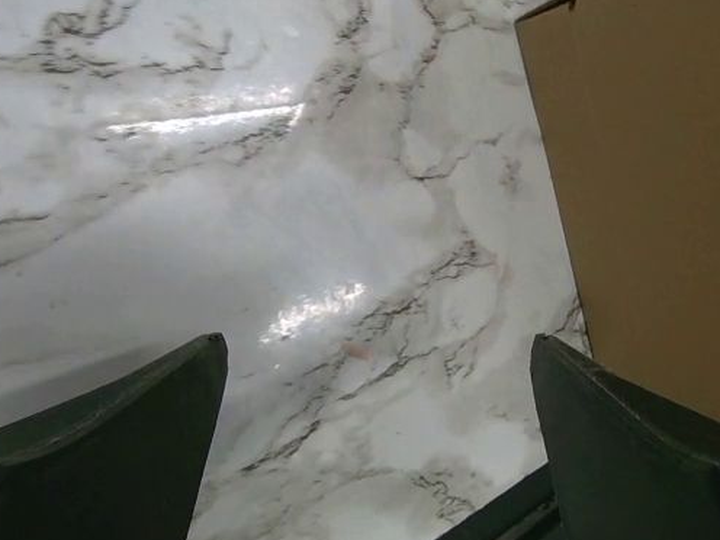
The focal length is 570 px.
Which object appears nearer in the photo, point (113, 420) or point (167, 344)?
point (113, 420)

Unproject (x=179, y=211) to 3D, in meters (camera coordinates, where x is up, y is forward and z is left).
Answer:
(0.017, 0.169, 0.052)

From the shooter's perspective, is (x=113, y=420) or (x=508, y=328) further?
(x=508, y=328)

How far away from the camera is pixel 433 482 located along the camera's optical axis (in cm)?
23.0

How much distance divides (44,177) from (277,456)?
10.8 centimetres

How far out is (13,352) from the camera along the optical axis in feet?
0.484

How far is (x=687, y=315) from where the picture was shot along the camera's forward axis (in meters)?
0.215

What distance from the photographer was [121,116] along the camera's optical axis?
15.9cm

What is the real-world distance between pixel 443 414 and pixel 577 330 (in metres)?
0.095

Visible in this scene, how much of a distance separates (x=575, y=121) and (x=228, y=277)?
6.12 inches

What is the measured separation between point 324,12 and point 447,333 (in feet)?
0.419

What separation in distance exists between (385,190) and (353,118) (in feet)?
0.092

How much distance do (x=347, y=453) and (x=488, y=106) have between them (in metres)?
0.151

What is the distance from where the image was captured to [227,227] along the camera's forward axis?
177mm

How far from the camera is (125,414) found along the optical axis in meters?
0.099

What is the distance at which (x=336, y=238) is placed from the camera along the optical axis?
199 mm

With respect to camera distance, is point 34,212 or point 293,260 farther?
point 293,260

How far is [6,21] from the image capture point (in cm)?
14.4

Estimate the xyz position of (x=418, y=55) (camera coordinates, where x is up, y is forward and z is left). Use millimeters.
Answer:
(81, 215, -22)

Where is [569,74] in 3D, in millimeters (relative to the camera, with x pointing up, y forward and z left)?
(79, 226, -85)

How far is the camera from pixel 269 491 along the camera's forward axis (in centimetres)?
18.9

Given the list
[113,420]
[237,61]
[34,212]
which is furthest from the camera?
[237,61]

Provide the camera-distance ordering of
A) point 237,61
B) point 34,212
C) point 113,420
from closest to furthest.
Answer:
point 113,420, point 34,212, point 237,61
